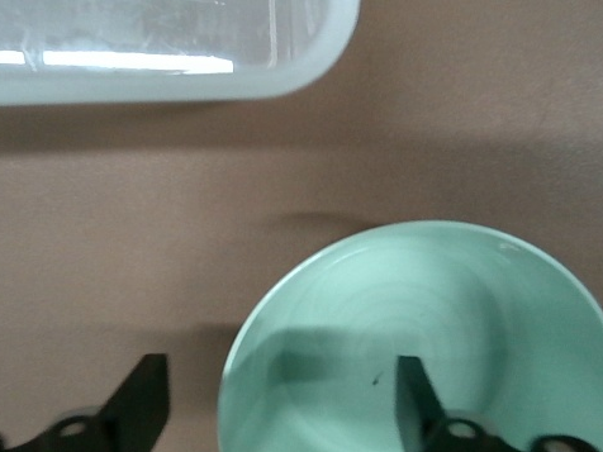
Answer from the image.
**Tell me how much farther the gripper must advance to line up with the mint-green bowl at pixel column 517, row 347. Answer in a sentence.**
Along the gripper's pointing direction, the mint-green bowl lies ahead of the fingertips by 1.5 cm.

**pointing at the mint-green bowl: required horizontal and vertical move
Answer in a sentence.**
Depth aside, aligning with the mint-green bowl needs a move of 8.5 cm to the right and 1.0 cm up.

